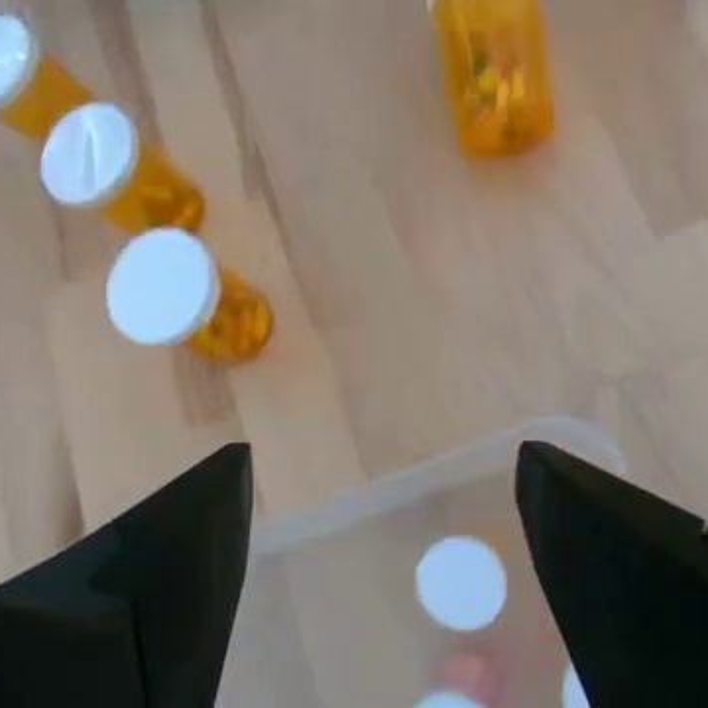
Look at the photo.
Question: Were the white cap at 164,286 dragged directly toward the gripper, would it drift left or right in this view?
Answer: right

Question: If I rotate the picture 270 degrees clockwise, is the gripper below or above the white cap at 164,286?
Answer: above

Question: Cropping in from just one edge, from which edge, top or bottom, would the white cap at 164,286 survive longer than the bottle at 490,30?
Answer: top

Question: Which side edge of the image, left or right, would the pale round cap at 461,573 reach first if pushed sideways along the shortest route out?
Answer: right

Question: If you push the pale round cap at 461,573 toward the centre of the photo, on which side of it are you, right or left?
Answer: right

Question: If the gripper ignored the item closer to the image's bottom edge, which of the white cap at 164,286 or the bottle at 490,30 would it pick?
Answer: the bottle

